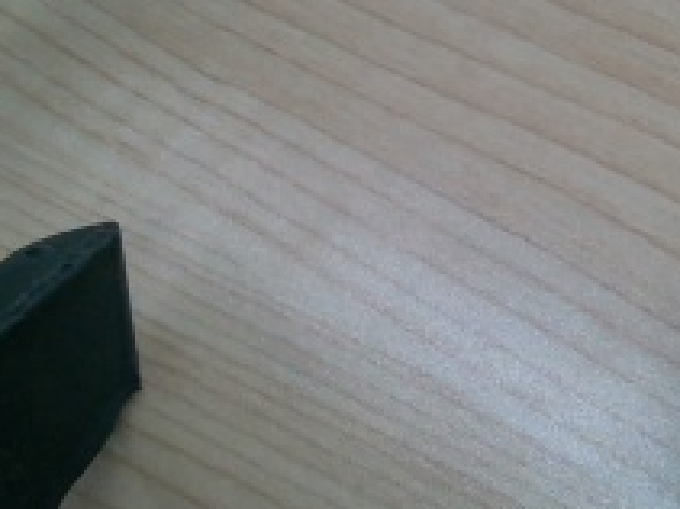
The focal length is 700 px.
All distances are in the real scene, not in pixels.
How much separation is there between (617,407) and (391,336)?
0.032m

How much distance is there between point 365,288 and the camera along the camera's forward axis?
0.339ft

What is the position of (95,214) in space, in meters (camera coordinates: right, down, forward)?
(-0.038, -0.006, 0.112)

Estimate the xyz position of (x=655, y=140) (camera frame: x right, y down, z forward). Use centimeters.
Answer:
(5.1, -1.9, 10.9)

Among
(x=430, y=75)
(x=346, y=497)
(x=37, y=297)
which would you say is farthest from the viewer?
(x=430, y=75)

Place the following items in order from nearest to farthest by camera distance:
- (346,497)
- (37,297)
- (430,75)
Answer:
1. (37,297)
2. (346,497)
3. (430,75)

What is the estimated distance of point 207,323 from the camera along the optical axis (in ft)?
0.340

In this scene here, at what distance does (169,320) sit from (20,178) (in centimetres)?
3.6

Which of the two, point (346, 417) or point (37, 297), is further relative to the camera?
point (346, 417)

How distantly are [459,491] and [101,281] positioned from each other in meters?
0.051

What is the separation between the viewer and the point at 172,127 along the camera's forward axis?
117mm

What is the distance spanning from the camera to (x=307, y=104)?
0.382 ft

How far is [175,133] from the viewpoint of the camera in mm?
116

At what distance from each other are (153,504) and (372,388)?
32mm

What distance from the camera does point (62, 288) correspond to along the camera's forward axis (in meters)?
0.072

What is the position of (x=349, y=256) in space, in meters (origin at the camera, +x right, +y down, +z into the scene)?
(0.002, 0.000, 0.106)

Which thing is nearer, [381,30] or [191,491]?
[191,491]

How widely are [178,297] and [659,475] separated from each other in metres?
0.071

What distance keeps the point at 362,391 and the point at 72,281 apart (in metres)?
0.042

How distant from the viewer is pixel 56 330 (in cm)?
7.1

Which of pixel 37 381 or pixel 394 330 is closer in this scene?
pixel 37 381

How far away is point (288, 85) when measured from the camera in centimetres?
11.8

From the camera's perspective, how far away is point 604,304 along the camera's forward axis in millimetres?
100
